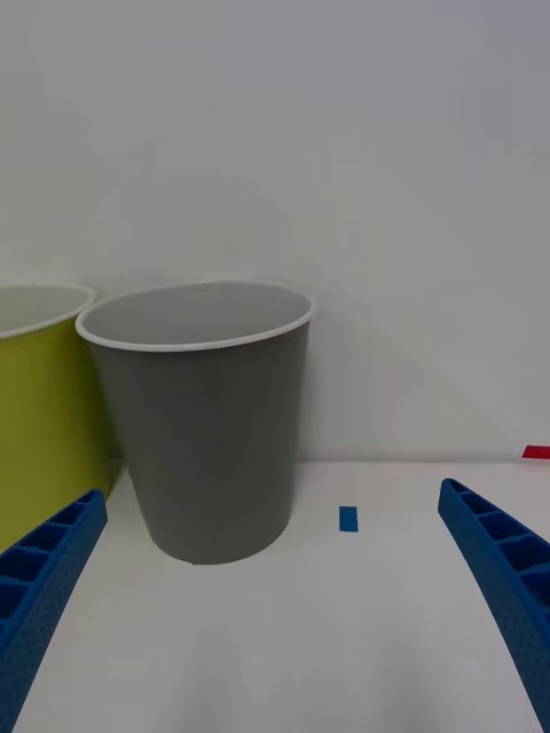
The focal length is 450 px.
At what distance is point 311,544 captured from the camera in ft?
1.454

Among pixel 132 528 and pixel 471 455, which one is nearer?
pixel 132 528

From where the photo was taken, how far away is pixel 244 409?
1.147 ft

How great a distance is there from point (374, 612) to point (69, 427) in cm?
31.9

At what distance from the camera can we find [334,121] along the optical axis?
1.392 ft

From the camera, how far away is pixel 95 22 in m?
0.413

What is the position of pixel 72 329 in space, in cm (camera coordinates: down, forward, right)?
(-3.6, 40.2, -17.7)

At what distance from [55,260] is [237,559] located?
1.241ft

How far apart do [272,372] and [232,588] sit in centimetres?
20.1

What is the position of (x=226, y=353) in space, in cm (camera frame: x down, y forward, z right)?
(-1.2, 31.7, -3.1)

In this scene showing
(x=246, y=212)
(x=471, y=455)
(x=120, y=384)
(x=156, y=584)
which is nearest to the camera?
(x=120, y=384)

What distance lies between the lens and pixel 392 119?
1.374 ft

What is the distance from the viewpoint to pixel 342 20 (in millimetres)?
392

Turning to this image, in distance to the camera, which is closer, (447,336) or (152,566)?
(152,566)

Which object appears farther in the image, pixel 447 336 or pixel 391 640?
pixel 447 336

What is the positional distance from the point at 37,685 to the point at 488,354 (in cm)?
51.8

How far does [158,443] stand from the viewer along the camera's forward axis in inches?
14.13

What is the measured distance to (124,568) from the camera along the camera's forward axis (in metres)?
0.421

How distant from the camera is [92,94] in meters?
0.434

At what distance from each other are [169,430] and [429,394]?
324 millimetres

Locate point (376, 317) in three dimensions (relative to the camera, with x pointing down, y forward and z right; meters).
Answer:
(-0.058, 0.500, 0.118)

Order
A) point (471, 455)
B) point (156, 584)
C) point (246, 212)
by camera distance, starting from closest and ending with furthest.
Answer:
point (156, 584) < point (246, 212) < point (471, 455)

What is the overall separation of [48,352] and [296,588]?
29.7 cm
